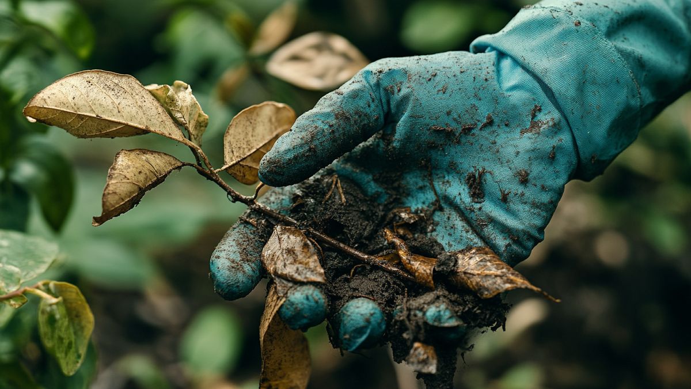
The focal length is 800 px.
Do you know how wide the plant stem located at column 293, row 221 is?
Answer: 3 mm, roughly.
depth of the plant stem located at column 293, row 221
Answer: I'd say 400 mm.
